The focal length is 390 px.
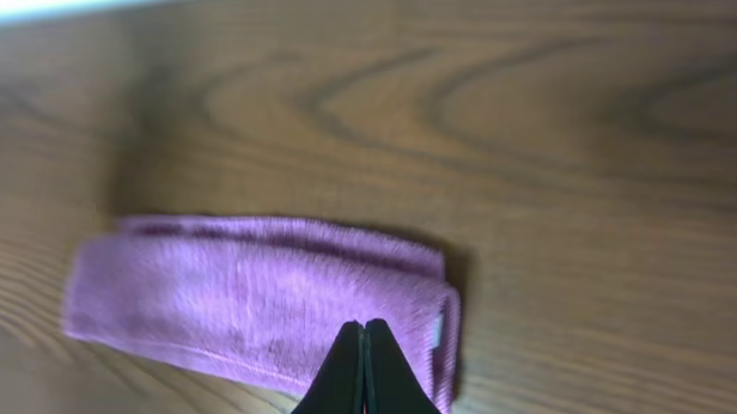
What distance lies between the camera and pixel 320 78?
0.918 feet

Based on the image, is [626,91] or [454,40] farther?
[454,40]

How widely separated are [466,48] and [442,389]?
0.204 m

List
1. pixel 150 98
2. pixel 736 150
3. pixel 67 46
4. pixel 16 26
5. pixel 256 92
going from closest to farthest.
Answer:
1. pixel 736 150
2. pixel 256 92
3. pixel 150 98
4. pixel 67 46
5. pixel 16 26

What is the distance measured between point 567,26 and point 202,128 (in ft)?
0.886

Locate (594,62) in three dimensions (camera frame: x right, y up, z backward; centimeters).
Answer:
(12.5, 8.0, -21.6)

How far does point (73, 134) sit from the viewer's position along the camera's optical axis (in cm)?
38.1

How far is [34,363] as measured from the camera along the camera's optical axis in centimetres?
36.5

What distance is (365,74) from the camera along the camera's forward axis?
26.7 centimetres

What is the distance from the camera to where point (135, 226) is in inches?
13.05

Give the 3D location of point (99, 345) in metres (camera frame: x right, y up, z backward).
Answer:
(-0.238, -0.122, -0.334)

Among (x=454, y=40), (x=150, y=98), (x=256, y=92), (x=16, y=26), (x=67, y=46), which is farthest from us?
(x=16, y=26)

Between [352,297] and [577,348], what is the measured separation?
126mm

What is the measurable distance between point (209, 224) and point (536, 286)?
0.768ft

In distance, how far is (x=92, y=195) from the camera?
0.360 metres

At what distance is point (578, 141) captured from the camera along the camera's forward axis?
0.214m

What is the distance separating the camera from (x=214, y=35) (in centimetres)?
32.3

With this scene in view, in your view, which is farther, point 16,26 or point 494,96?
point 16,26

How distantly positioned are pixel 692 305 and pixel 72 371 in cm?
46.5

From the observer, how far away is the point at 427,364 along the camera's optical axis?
216mm

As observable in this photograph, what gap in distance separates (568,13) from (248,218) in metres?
0.245

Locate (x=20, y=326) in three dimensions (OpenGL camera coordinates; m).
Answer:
(-0.350, -0.120, -0.378)

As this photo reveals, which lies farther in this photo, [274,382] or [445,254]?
[274,382]
